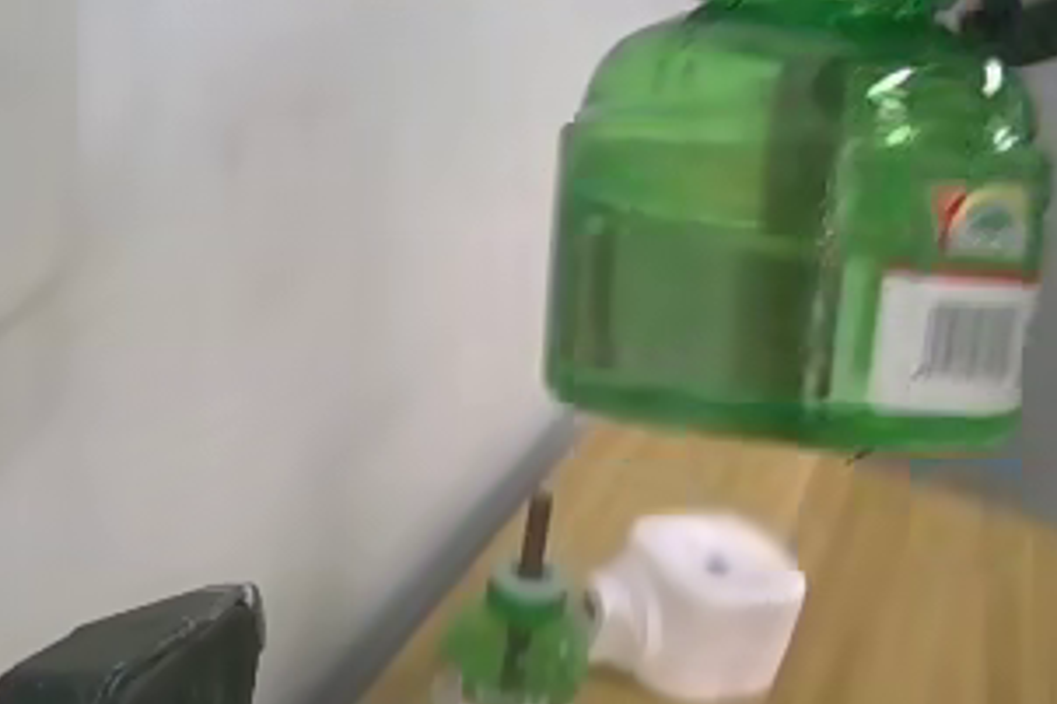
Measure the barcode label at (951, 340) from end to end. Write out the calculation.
Physical size ~ 1.2 cm
Opposite edges: (945, 415), (956, 283)
Size in pixels = sqrt((956 - 945)**2 + (415 - 283)**2) = 132 px
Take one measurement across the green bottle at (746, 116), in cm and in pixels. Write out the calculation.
Physical size ~ 4.1 cm
Opposite edges: (585, 99), (1038, 147)
Size in pixels = sqrt((1038 - 585)**2 + (147 - 99)**2) = 456 px
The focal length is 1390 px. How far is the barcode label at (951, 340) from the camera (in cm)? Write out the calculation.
Distance from the camera = focal length * physical size / size in pixels = 1390 * 1.2 / 132 = 12.6 cm
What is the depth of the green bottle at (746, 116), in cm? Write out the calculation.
Distance from the camera = focal length * physical size / size in pixels = 1390 * 4.1 / 456 = 12.5 cm
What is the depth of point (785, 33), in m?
0.123
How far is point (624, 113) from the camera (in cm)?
12.7
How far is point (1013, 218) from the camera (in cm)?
12.1
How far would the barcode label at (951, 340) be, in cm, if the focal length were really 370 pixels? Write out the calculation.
Distance from the camera = focal length * physical size / size in pixels = 370 * 1.2 / 132 = 3.4 cm
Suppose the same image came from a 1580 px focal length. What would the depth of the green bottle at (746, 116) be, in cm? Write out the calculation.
Distance from the camera = focal length * physical size / size in pixels = 1580 * 4.1 / 456 = 14.2 cm
